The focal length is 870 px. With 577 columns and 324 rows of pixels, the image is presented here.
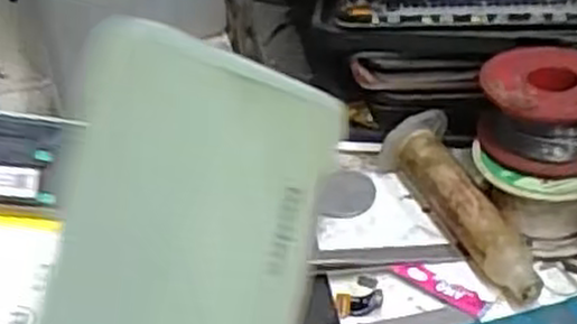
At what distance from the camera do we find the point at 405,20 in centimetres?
34.5

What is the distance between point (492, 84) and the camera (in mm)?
311

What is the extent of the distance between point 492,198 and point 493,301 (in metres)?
0.038

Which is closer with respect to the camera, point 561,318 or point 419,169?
point 561,318

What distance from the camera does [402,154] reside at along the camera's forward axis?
34.4 cm

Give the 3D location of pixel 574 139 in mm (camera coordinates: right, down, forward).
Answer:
(102, -8, 300)

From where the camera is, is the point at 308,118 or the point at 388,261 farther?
the point at 388,261

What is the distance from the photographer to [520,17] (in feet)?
1.109

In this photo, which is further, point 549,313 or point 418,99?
point 418,99

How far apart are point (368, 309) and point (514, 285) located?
52 mm

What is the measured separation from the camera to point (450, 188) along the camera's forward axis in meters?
0.320

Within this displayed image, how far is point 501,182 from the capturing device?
306mm

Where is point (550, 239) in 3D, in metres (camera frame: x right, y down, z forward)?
(0.097, 0.029, 0.315)

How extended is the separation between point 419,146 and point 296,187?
0.653 feet

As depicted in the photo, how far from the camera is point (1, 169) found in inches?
7.43

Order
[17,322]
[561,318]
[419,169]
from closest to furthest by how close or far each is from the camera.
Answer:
[17,322], [561,318], [419,169]

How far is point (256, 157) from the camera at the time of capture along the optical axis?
0.130m

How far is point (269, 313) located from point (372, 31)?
221 millimetres

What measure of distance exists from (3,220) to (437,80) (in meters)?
0.206

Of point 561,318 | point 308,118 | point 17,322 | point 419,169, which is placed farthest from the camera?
point 419,169

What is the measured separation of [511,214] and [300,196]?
0.188 meters

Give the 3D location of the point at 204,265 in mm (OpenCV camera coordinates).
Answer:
(-12, 14, 125)

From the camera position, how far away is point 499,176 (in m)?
0.311
